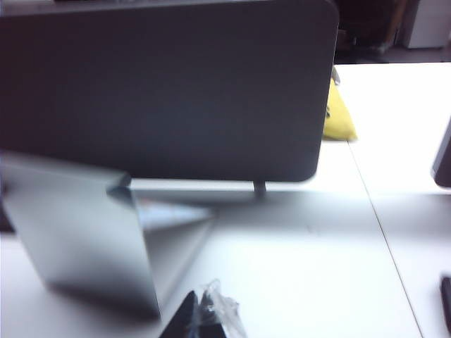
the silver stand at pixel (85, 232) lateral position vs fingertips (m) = left 0.16
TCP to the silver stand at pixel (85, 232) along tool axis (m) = 0.20
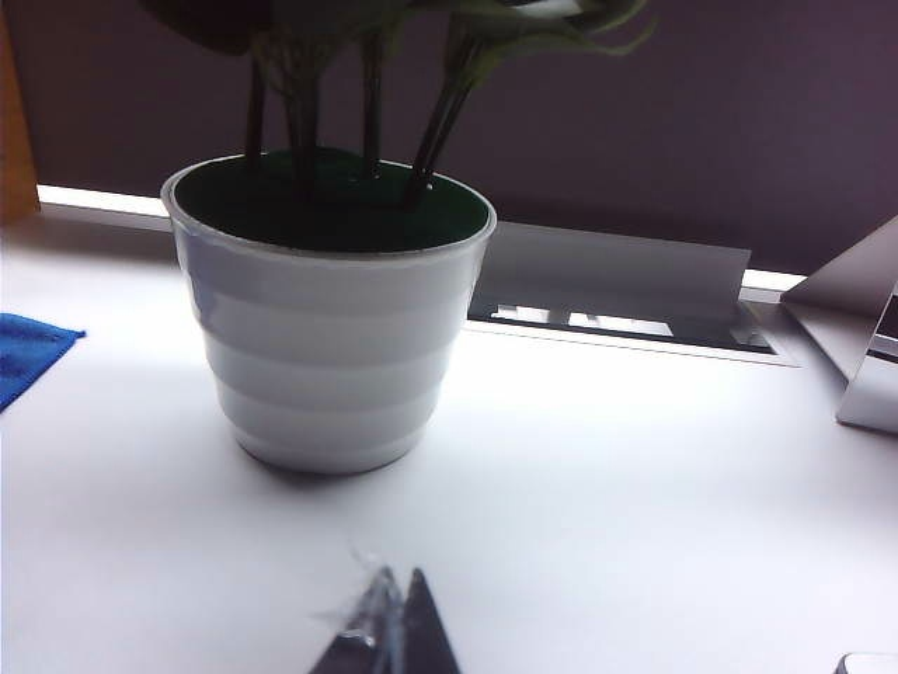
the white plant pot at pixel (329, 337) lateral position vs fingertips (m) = left 0.05
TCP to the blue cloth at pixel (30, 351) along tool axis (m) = 0.29
